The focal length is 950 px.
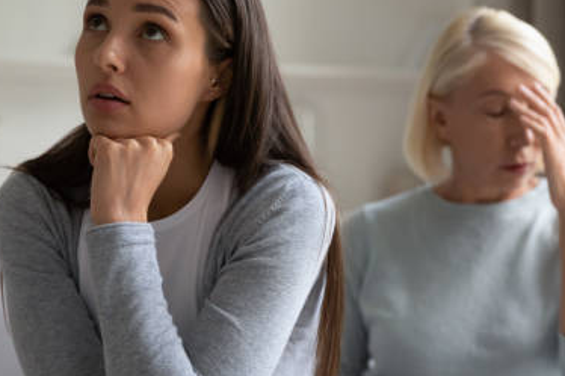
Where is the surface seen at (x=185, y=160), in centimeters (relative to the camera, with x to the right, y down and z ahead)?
(-12, -3, 118)

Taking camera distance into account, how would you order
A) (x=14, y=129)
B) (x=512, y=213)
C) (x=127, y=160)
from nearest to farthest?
(x=127, y=160), (x=512, y=213), (x=14, y=129)

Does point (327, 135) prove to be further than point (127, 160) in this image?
Yes

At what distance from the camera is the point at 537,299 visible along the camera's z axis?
144 centimetres

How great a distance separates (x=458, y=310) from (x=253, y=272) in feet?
1.75

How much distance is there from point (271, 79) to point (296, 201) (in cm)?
17

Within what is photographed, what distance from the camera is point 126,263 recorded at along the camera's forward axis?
964mm

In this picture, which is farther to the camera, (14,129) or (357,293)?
(14,129)

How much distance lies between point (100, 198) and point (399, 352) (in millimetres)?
628

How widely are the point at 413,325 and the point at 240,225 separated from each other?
18.7 inches

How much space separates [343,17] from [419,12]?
26 centimetres

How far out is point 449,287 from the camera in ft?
4.84

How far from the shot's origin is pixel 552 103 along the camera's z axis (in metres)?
1.46

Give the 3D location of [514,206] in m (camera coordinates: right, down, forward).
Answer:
(0.37, 0.03, 1.52)

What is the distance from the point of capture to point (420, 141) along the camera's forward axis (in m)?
1.64

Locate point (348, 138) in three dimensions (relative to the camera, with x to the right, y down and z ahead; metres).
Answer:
(0.22, -0.17, 3.20)

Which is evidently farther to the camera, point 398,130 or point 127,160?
point 398,130

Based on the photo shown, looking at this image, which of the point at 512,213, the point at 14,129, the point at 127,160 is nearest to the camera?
the point at 127,160

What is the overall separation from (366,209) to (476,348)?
1.03ft

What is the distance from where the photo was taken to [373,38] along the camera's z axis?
3248mm

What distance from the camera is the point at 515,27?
148 centimetres

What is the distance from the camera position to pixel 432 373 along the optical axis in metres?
1.43

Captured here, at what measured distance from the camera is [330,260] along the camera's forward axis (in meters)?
1.23
